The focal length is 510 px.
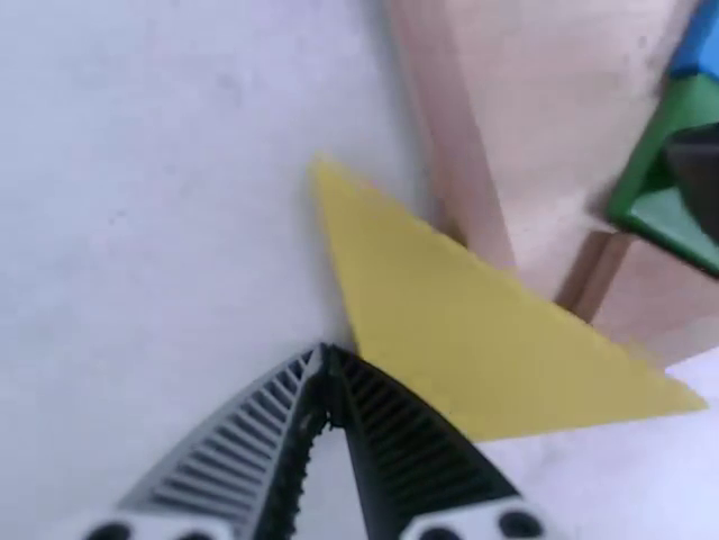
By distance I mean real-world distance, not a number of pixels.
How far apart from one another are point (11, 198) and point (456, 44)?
0.097 m

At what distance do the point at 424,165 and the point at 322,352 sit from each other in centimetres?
4.7

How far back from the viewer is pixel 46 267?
10.5cm

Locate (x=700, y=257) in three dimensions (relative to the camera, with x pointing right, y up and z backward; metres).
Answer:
(0.078, 0.003, -0.116)

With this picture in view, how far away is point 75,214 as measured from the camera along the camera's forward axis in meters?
0.104

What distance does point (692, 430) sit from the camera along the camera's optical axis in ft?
0.427

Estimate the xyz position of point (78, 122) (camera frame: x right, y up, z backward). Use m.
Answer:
(-0.056, 0.030, -0.101)

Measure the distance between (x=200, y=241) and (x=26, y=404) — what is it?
0.166ft

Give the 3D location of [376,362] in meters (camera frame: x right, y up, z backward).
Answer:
(0.004, -0.021, -0.115)

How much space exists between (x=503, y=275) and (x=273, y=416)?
2.26 inches

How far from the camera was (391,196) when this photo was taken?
0.112 meters

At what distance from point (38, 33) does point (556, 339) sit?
4.86 inches

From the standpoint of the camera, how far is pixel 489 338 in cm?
11.4

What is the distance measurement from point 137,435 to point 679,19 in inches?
6.01

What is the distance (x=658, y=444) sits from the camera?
0.424 feet

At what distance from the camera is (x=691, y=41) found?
0.365 ft

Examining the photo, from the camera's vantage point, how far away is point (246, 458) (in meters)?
0.088

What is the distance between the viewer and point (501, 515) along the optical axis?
7.5 cm
